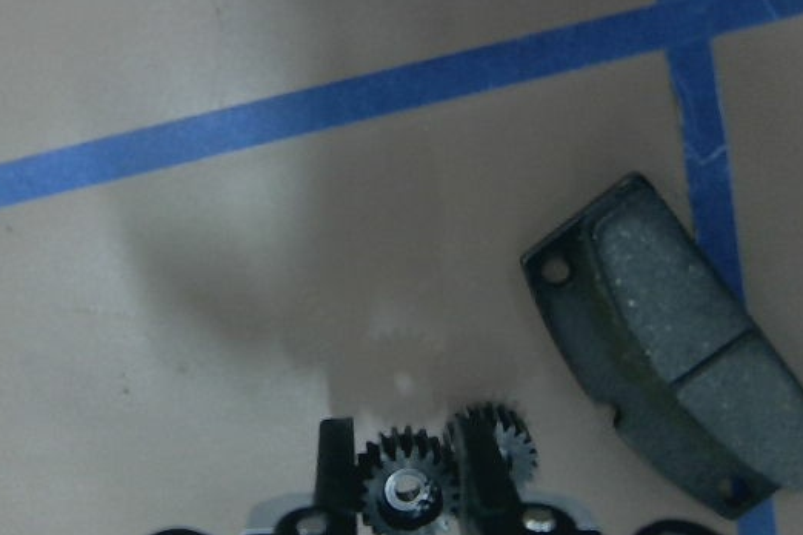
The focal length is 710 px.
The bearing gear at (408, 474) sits 9 millimeters from the gripper's fingertips.
